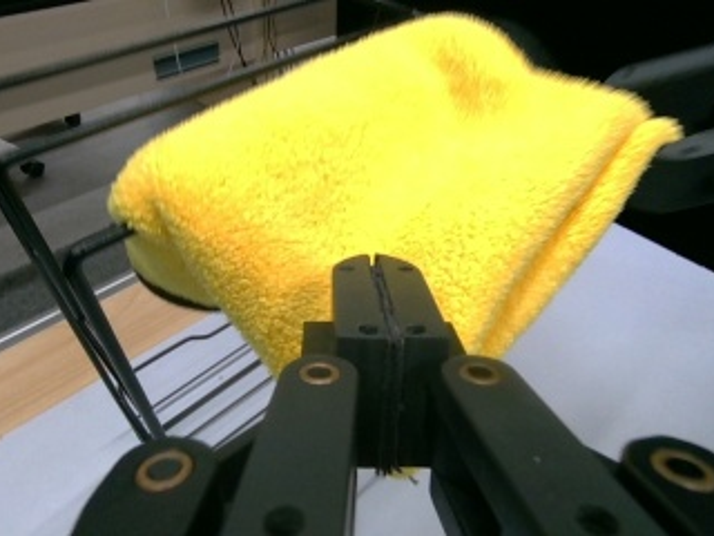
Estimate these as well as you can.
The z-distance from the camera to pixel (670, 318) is 0.47 m.
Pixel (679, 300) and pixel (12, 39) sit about 1.34 m from each other.
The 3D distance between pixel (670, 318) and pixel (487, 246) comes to 0.45 m.
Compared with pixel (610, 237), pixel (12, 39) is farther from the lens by 0.48 m.
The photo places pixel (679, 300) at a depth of 0.49 m.
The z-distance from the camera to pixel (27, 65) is 1.09 m.
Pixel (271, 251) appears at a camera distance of 0.10 m.
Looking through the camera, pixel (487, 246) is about 0.11 m away.
